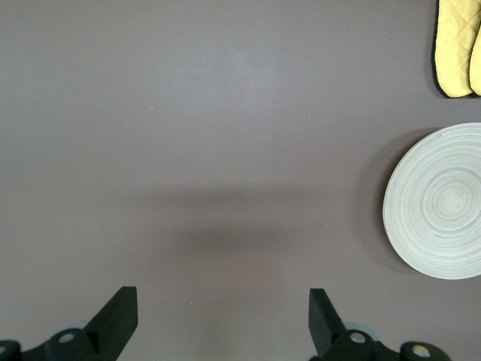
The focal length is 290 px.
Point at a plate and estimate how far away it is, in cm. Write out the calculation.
Location: (431, 208)
Edge pixels: (431, 133), (431, 275)
Apparent size = 275 − 133 = 142 px
Physical size ≈ 27.2 cm
Depth = focal length × physical size ÷ apparent size = 290 × 27.2 ÷ 142 = 55.5 cm
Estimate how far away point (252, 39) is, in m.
0.501
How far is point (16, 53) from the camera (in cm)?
49.5
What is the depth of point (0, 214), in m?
0.544
